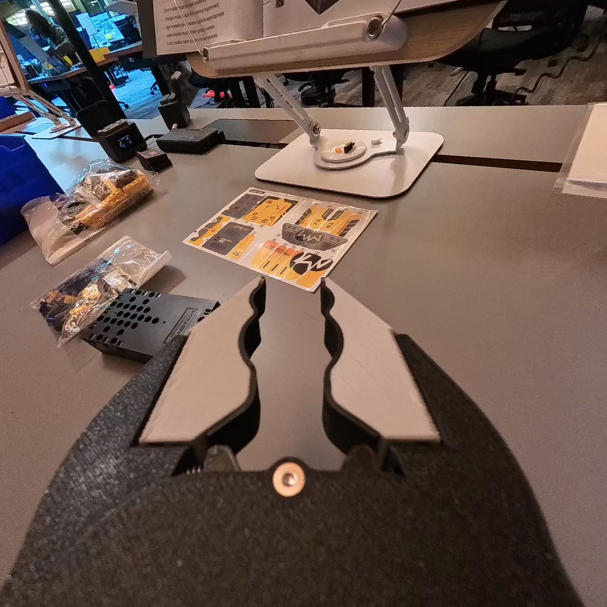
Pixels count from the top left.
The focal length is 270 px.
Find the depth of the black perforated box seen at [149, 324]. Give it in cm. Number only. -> 21.2
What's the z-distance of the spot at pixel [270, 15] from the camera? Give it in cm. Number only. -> 24.1
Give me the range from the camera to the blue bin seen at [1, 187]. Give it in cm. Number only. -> 39.0
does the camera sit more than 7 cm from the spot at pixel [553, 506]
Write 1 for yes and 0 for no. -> 1
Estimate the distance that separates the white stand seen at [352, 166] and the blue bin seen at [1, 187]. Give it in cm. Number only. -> 50.5
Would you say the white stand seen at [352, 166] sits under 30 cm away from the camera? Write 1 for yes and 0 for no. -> 0
